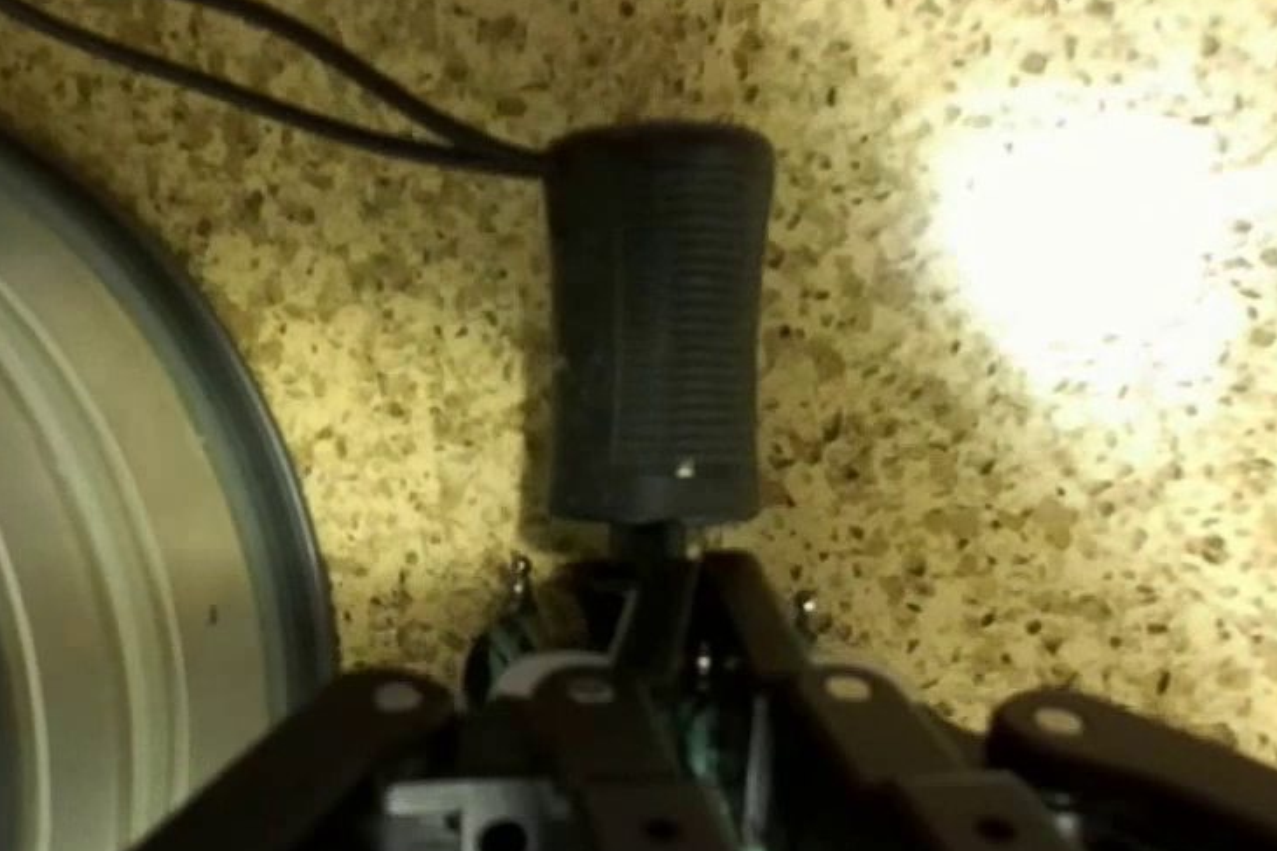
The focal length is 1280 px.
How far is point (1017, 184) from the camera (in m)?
0.217
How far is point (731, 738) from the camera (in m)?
0.122
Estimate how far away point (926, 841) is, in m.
0.098
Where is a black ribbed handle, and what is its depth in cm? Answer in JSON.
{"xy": [659, 186], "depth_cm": 16.5}
